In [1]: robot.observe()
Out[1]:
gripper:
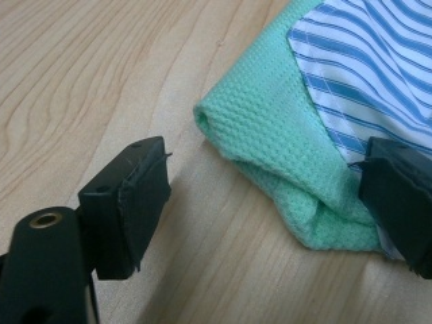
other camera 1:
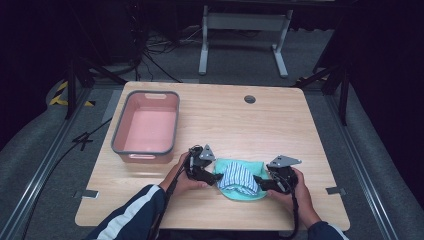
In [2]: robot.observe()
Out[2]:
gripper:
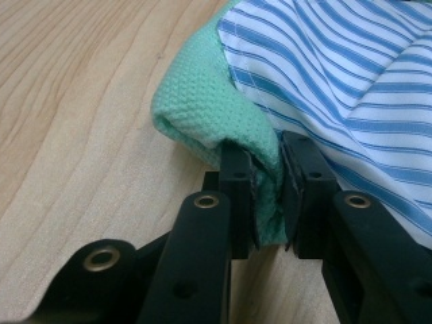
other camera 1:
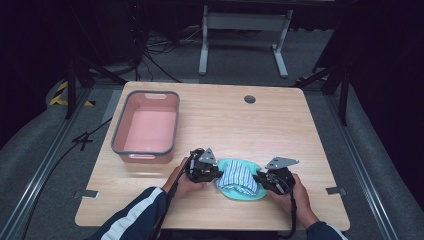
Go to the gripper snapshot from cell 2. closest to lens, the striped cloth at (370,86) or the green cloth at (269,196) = green cloth
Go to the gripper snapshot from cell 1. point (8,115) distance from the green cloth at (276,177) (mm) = 111
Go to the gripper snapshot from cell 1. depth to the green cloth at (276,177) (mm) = 86
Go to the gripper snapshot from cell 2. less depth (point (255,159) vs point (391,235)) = point (391,235)
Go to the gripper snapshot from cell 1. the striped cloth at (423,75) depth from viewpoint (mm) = 105
